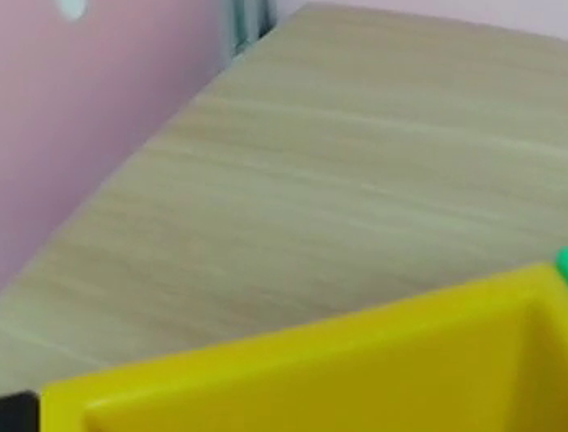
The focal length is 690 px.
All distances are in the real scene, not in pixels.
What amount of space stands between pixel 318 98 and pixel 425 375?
25.3 centimetres

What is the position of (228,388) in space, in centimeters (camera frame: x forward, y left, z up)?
(13.7, 1.2, -3.5)

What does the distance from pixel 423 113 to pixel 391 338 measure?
239mm

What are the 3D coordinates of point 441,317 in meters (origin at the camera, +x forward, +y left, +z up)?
(0.143, -0.033, -0.021)

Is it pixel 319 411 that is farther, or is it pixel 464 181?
pixel 464 181

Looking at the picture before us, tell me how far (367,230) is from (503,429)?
131 mm

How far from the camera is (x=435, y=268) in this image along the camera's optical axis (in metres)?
0.266

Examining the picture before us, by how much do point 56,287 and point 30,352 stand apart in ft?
0.118

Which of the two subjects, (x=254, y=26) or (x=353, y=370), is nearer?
(x=353, y=370)

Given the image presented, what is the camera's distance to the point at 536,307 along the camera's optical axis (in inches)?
5.67

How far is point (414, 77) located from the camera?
0.392 m

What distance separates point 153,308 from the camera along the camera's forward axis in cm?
26.6

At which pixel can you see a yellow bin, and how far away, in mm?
[425,382], 150 mm

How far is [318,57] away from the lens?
0.425m

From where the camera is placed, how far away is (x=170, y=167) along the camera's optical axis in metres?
0.344

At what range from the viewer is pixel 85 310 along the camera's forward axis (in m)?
0.270

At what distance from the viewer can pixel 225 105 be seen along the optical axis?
388mm

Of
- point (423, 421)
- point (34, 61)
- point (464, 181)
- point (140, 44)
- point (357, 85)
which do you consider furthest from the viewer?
point (140, 44)
